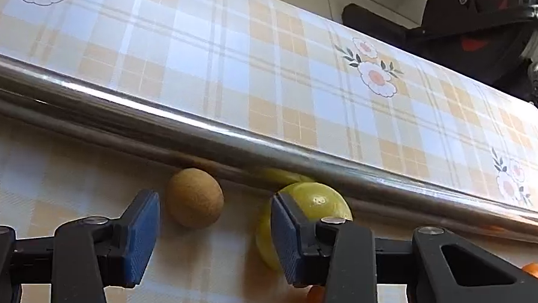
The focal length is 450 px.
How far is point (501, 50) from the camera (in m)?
0.961
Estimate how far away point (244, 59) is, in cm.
30.4
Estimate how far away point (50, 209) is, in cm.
19.0
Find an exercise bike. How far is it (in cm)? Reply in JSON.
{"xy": [497, 17], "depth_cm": 97.2}
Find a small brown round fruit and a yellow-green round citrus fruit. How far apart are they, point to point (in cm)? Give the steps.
Small brown round fruit: pixel (193, 196), depth: about 20.2 cm
Yellow-green round citrus fruit: pixel (317, 199), depth: about 19.8 cm
Offset across the image: about 5.6 cm
Depth offset = 20.2 - 19.8 = 0.4 cm
Total distance = sqrt(offset across the image^2 + depth offset^2) = sqrt(5.6^2 + 0.4^2) = 5.6 cm
